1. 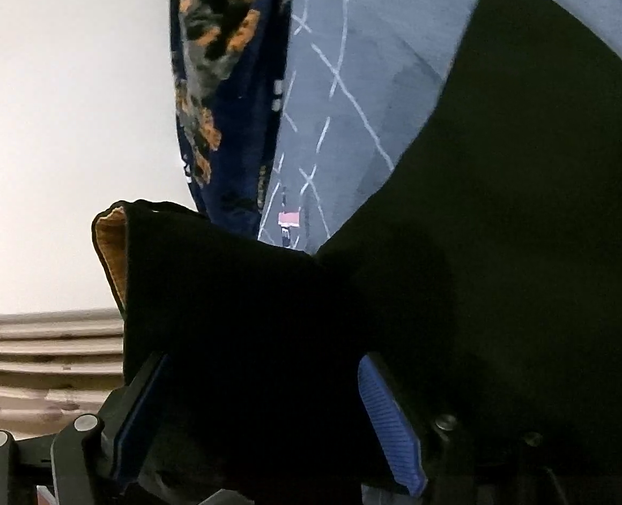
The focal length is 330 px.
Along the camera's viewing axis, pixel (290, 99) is 37.8 cm out.
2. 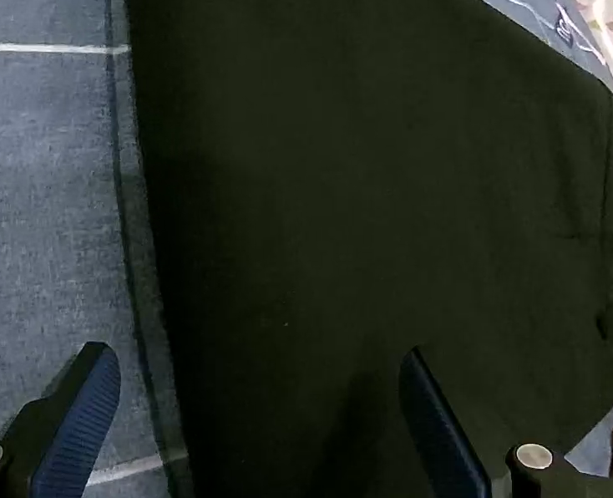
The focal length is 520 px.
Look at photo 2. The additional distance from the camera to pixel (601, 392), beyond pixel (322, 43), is 5.8 cm.
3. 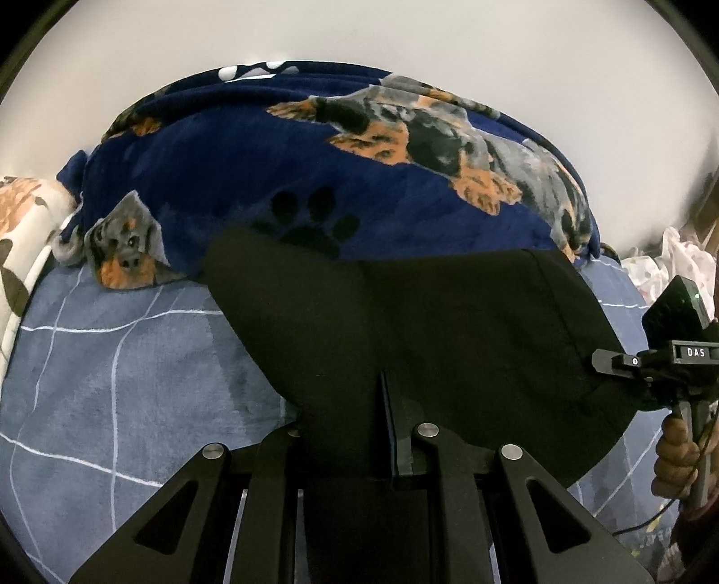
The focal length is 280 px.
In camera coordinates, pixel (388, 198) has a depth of 19.2 cm.
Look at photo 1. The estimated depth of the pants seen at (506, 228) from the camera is 10.5 cm.
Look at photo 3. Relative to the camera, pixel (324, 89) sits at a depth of 20.5 cm.
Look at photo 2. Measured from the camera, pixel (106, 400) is 10.4 cm away.
